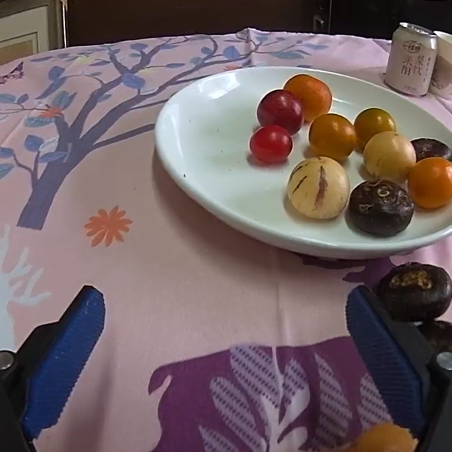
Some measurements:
With 12 o'clock as straight ahead, which is closer to the direction of the dark fruit at (380, 206) for a viewer at the camera looking where it looks: 3 o'clock or 9 o'clock?
A: 3 o'clock B: 9 o'clock
Answer: A
When shrinking the frame from the left edge only, which survives the crop longest, the dark fruit at (380, 206) or the red tomato at (271, 143)?
A: the dark fruit B: the red tomato
Answer: A
